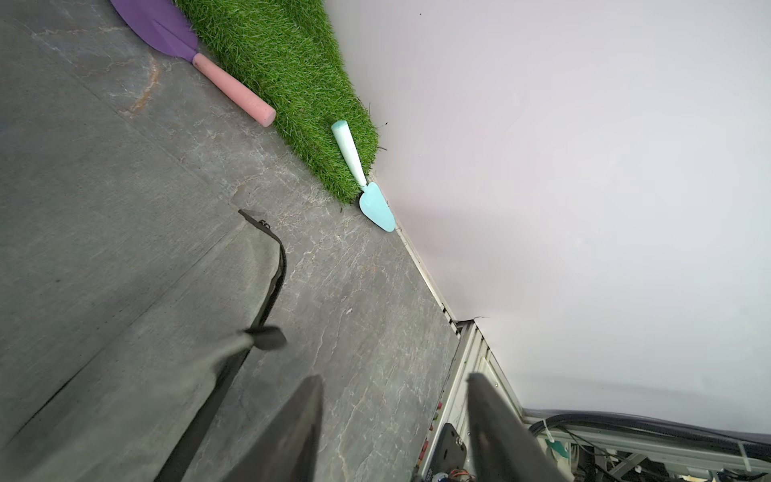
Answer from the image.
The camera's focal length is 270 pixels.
- I need to point straight at the purple trowel at column 153, row 19. How much left/right, how much up/down, in cm?
= left: 26.7, up: 15.7
- Is the gripper pointing at the turquoise trowel at column 373, row 205 tightly enough, meaning within 3.5 cm?
= no
- From where the fingers are now, what move reaches the artificial grass at column 271, row 41? Give all three directions. Give it in cm.
= left: 16.3, up: 14.7, forward: 38.6
